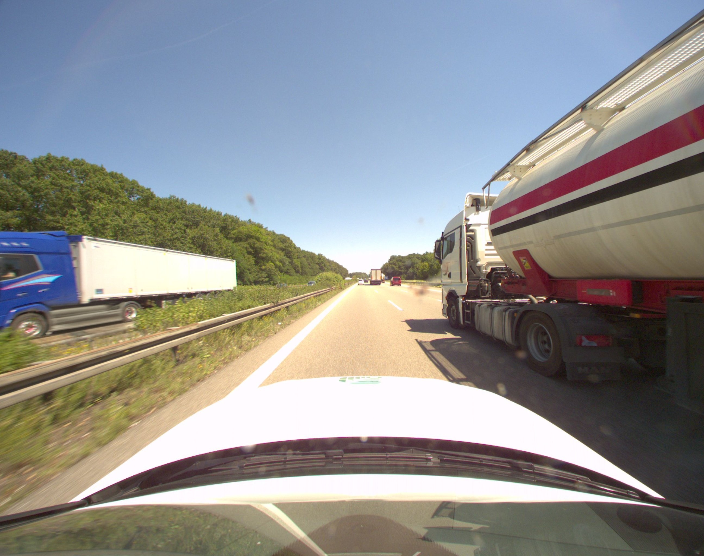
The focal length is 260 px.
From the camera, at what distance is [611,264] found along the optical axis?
332 centimetres

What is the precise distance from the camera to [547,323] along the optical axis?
13.0 feet

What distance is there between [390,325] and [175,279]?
14.9 metres

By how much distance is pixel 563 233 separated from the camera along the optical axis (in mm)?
3723

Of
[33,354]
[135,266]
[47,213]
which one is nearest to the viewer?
[33,354]

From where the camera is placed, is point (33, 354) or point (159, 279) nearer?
point (33, 354)

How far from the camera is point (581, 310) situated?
3.29m

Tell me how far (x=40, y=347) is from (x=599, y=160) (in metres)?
6.81

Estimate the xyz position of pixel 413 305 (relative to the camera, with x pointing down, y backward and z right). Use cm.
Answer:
(159, -1450, 309)

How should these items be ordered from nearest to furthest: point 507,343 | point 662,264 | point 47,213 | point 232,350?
point 662,264 → point 507,343 → point 232,350 → point 47,213

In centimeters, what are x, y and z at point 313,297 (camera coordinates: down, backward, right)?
(130, -1648, -270)

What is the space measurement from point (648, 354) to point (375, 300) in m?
15.9

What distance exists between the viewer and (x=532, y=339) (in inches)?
175

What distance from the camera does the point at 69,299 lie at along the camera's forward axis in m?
10.5

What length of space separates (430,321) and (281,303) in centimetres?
588

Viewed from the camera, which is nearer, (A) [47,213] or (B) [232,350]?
(B) [232,350]

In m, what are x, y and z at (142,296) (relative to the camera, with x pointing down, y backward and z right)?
(1.03, -14.05, -11.43)

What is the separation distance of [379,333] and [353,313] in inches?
166

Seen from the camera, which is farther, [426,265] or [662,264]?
[426,265]

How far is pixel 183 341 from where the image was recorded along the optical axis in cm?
469

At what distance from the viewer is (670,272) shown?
2.81 meters

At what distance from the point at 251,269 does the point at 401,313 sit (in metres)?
65.3

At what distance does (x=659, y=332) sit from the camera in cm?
266
